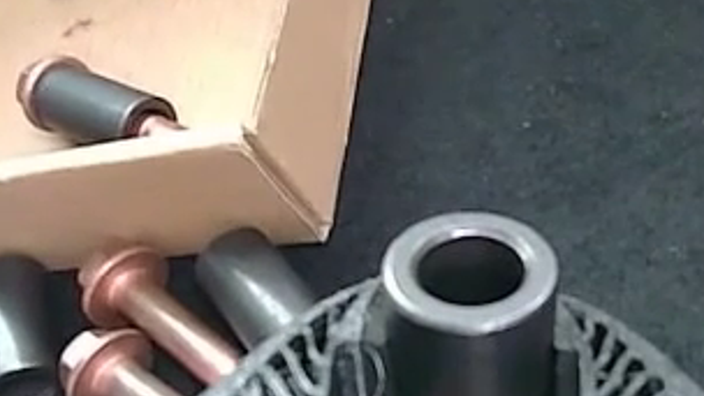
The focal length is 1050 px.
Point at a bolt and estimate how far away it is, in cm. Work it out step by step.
Position in the image: (105, 362)
Edges: (62, 365), (164, 384)
Span in pixels = sqrt((164 - 62)^2 + (384 - 365)^2) = 104 px
True span ≈ 2.2 cm
Depth = focal length * true span / span in pixels = 1050 * 2.2 / 104 = 22.2 cm
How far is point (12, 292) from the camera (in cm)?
24.0
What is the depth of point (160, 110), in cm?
25.7
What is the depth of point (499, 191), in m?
0.236
